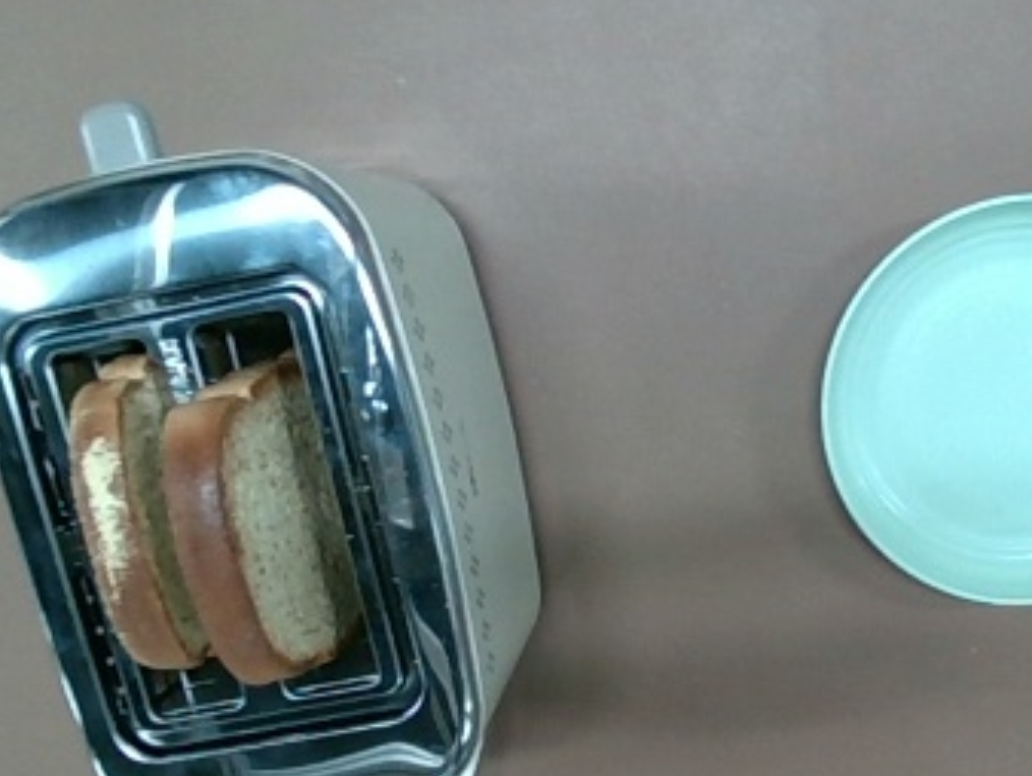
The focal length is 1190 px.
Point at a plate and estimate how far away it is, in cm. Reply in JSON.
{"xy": [1030, 371], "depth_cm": 57.7}
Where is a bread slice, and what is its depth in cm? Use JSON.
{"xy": [120, 404], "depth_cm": 38.0}
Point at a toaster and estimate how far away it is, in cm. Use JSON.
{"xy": [209, 264], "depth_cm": 39.9}
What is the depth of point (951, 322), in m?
0.57
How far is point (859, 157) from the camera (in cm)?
56.4
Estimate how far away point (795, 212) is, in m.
0.57
